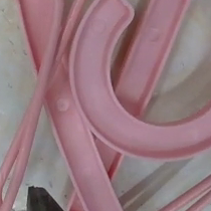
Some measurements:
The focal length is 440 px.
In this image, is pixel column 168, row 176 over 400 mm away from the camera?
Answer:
no
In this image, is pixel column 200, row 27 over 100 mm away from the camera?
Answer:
yes
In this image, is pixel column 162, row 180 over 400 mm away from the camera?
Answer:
no
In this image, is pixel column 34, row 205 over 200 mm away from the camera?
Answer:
no
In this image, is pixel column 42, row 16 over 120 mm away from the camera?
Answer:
yes
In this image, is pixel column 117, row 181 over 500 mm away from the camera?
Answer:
no
